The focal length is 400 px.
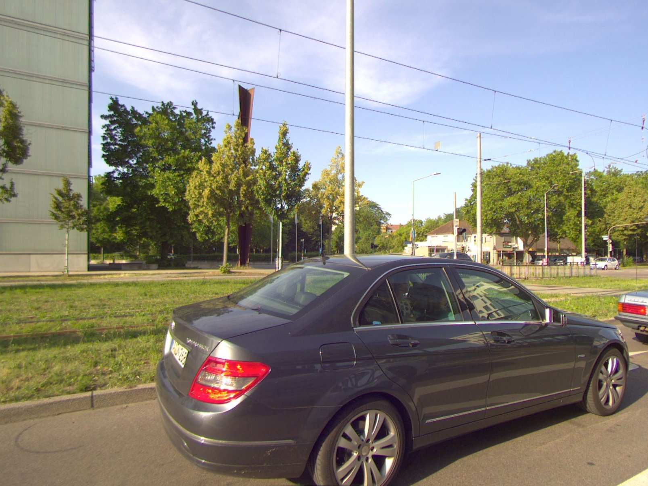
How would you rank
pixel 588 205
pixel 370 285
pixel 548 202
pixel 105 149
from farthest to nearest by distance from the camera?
pixel 588 205 → pixel 548 202 → pixel 105 149 → pixel 370 285

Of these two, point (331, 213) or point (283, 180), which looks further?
point (331, 213)

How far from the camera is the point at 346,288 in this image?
256 cm

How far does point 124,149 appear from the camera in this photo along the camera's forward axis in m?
37.9

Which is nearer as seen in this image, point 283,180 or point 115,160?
point 283,180

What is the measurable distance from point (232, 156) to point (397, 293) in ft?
90.3

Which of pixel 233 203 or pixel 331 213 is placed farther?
pixel 331 213

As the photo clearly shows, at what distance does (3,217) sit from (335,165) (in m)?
26.6

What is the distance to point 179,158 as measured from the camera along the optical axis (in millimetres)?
35938

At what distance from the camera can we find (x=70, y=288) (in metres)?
13.2

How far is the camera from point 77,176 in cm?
3182

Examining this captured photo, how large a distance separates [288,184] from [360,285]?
48.8ft

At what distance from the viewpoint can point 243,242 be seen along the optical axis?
4089 cm

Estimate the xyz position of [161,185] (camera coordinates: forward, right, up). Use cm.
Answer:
(3345, -1367, 462)

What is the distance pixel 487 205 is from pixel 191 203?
4298 cm

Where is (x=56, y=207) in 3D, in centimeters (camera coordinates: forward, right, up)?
(2594, -1752, 224)

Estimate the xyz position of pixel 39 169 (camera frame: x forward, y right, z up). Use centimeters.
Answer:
(3046, -2185, 542)

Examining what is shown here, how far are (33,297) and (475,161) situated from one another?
24508 mm

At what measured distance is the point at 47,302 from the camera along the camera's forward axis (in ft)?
32.9

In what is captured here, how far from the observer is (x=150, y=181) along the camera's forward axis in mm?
36755

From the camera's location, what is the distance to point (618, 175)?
71141mm

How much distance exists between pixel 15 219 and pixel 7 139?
22458 mm

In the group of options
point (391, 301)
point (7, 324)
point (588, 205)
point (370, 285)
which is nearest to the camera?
point (370, 285)
